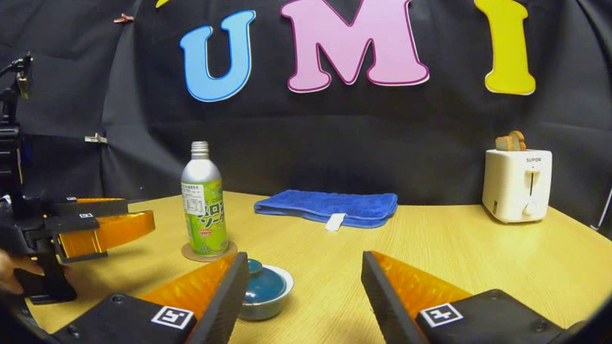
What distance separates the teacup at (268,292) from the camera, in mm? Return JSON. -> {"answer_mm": 210}
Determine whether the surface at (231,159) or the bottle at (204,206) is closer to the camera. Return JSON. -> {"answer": "bottle at (204,206)"}
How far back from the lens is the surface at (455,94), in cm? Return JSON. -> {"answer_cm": 49.6}
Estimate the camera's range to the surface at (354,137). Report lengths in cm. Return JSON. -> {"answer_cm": 64.7}
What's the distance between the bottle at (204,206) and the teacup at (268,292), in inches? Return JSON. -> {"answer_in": 7.5}
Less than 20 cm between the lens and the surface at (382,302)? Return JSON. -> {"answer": true}
